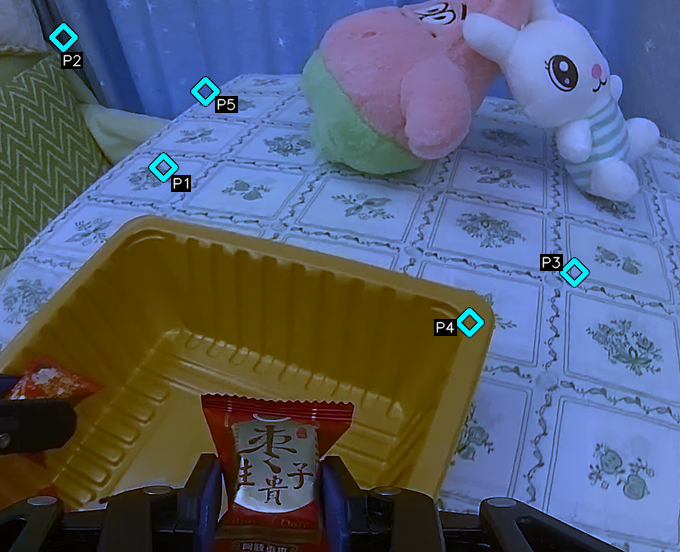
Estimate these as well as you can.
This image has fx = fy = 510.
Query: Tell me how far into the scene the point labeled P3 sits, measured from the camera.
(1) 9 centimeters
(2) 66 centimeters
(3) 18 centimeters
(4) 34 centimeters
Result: (4)
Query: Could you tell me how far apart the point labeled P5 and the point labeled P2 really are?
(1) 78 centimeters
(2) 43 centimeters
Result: (2)
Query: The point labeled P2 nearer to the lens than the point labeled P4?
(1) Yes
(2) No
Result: (2)
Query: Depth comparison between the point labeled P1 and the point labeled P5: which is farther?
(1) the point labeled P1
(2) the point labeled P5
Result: (2)
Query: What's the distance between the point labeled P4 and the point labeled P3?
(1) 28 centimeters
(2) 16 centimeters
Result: (2)
